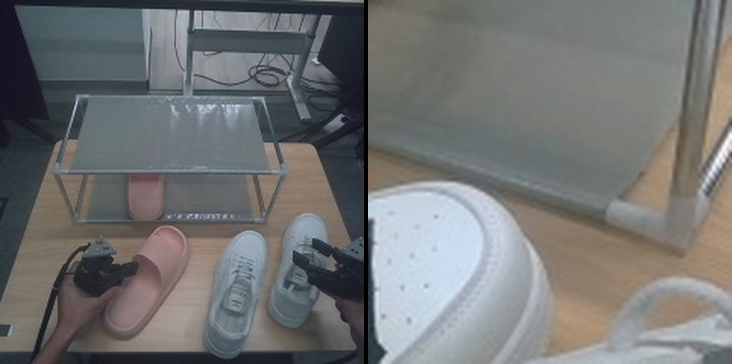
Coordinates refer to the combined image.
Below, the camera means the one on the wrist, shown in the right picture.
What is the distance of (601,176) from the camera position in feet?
1.07

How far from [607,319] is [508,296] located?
0.06 m

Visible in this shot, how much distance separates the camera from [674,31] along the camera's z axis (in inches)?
16.77

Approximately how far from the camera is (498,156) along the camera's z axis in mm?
339

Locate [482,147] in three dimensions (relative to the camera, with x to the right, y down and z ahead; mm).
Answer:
(-33, -16, 346)

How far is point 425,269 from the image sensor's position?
20.8cm

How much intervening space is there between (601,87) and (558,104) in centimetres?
2.7

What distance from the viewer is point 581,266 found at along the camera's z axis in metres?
0.29

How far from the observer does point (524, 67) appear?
1.312ft

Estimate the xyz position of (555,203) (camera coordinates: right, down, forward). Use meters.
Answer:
(0.001, 0.010, 0.312)

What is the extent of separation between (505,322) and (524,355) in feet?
0.05

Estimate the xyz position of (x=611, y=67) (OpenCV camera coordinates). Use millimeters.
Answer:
(32, -61, 397)

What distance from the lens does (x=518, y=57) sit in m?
0.41

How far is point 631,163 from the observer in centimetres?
33.2

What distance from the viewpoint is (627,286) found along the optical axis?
278mm

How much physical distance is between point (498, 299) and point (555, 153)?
0.14 m
